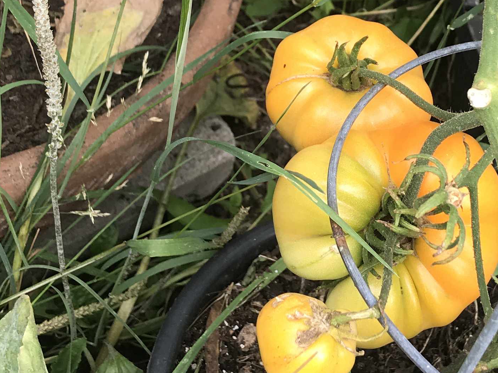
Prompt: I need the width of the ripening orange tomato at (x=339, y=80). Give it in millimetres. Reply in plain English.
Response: It's about 77 millimetres across.

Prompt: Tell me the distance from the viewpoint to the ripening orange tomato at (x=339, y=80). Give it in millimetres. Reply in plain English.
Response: Around 667 millimetres.

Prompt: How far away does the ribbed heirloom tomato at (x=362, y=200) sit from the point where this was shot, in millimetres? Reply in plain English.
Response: Looks like 629 millimetres.

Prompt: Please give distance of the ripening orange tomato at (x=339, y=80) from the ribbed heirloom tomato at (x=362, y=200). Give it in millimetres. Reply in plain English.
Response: They're about 68 millimetres apart.

